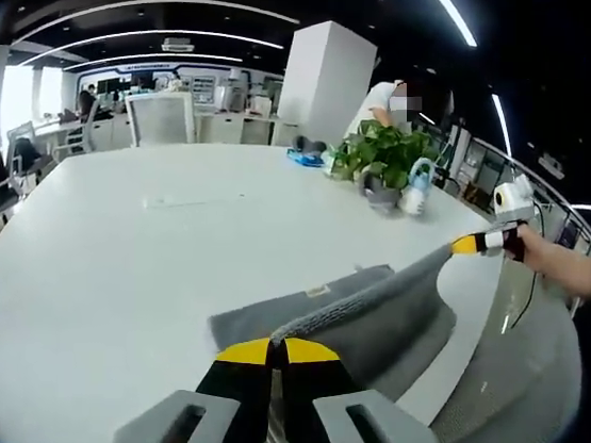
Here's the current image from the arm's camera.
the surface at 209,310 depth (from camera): 0.25 meters
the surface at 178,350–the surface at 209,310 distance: 0.07 meters
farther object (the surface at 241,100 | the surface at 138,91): the surface at 138,91
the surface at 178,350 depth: 0.19 meters
